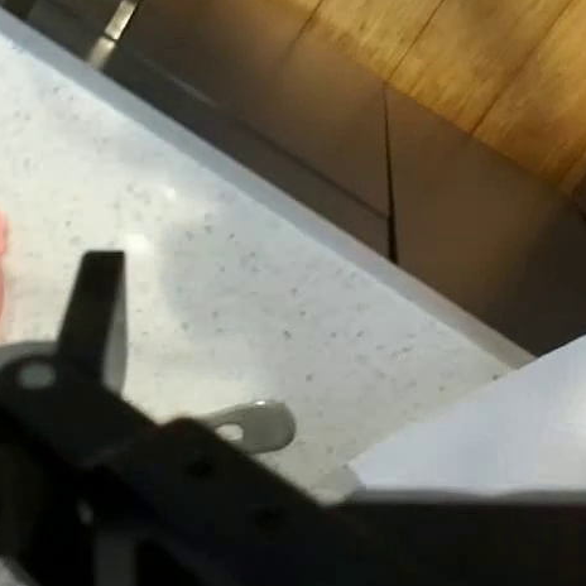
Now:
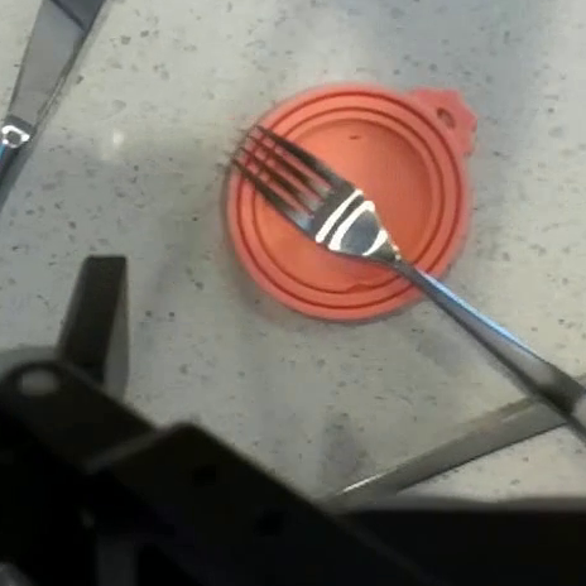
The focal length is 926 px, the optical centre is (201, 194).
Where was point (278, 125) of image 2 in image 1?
out of view
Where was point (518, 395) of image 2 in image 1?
hidden
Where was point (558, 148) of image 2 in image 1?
[79, 254]
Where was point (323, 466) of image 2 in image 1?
out of view
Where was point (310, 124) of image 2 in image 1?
out of view
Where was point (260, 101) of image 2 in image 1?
out of view
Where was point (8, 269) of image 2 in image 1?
out of view
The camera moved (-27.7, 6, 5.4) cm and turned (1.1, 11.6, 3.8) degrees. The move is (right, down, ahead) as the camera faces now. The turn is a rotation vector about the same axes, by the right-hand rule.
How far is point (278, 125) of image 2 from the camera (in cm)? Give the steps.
Match in image 1: out of view, so can't triangulate
Depth ≈ 33.7 cm
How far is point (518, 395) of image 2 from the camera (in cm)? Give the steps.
Match in image 1: hidden, so can't triangulate
Depth ≈ 38.2 cm
